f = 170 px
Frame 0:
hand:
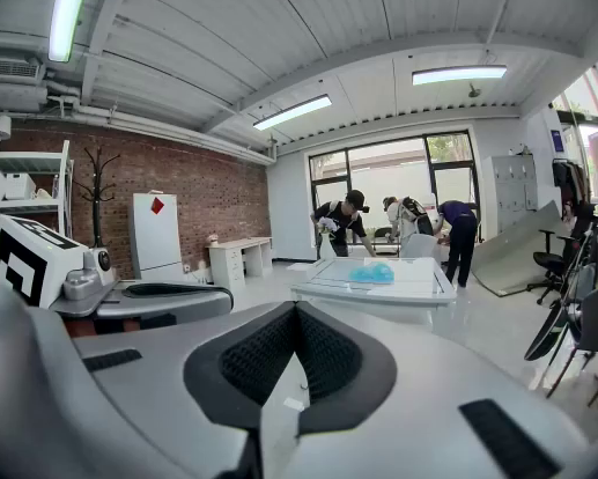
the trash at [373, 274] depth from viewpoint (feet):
2.8
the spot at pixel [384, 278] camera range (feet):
2.7
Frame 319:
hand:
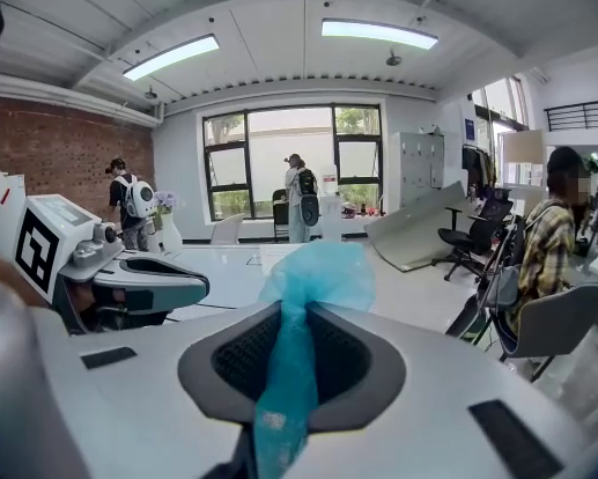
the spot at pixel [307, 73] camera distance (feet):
6.9
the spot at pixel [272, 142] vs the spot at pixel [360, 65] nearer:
spot at pixel [360, 65]
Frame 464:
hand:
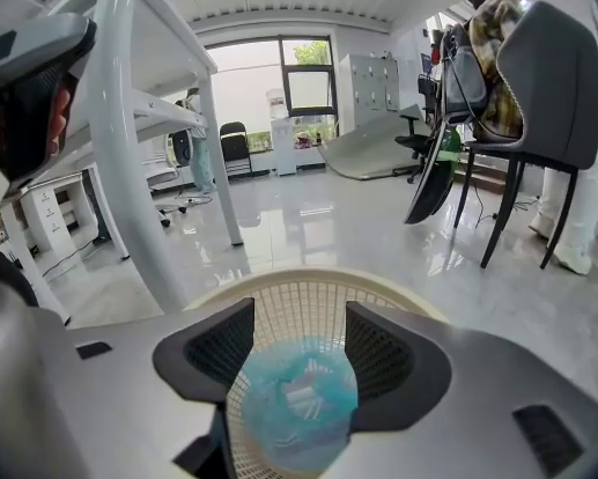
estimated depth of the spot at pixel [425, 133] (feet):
7.4
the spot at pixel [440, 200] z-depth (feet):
1.8
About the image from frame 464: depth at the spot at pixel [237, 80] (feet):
7.5
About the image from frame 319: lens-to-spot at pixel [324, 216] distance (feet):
9.2
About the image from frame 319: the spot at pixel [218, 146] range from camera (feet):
10.0
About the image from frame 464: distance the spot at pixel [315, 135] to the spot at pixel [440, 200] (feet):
9.6
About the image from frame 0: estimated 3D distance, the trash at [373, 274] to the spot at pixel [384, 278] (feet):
0.2
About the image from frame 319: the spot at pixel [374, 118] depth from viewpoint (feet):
9.3
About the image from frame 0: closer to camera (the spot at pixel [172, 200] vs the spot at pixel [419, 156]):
spot at pixel [172, 200]
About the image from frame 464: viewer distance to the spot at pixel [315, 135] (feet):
9.4
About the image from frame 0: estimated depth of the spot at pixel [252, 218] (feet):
13.0
